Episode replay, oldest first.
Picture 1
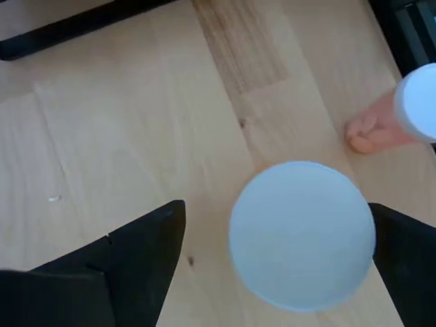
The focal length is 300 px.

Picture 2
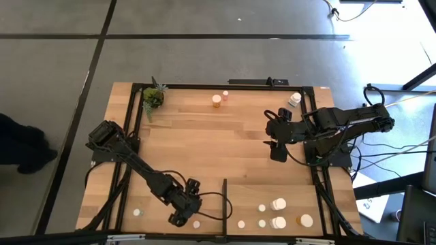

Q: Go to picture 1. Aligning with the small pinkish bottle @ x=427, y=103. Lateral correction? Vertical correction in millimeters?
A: right 48 millimetres and up 42 millimetres
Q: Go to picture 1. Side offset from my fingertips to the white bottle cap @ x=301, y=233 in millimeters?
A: right 5 millimetres
